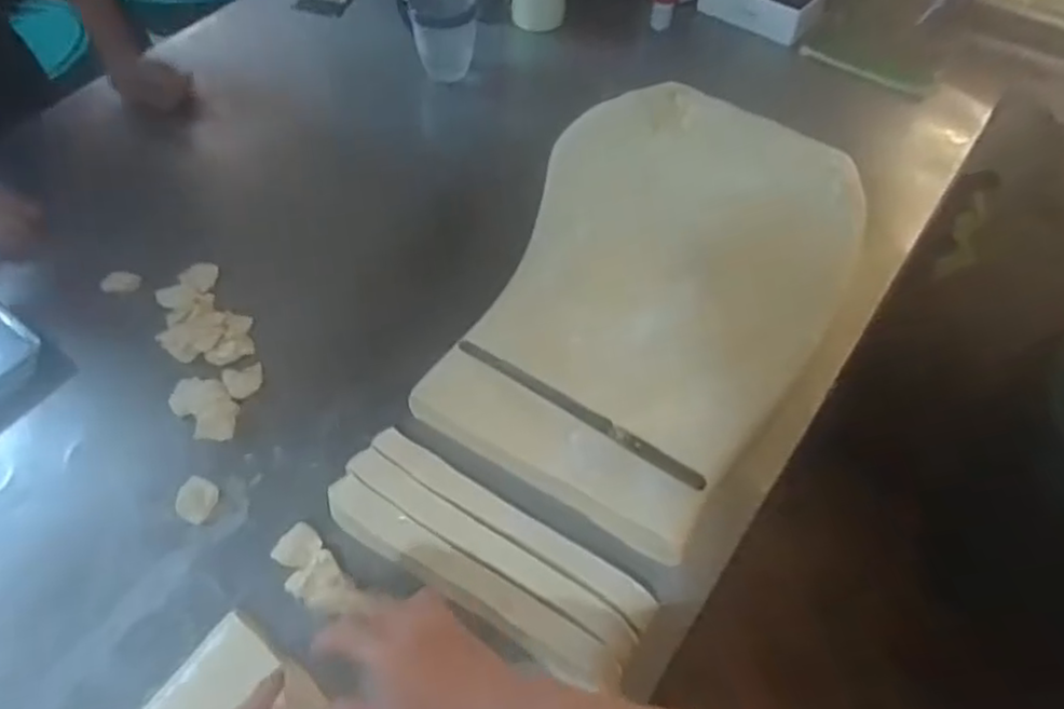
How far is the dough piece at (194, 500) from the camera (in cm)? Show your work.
Endpoints: (208, 479), (184, 521)
Physical span: about 4.9 cm
Span in the image = sqrt((208 - 184)^2 + (521 - 479)^2) = 48 px
Focal length: about 730 px
Distance = focal length * physical span / span in the image = 730 * 4.9 / 48 = 74.5 cm
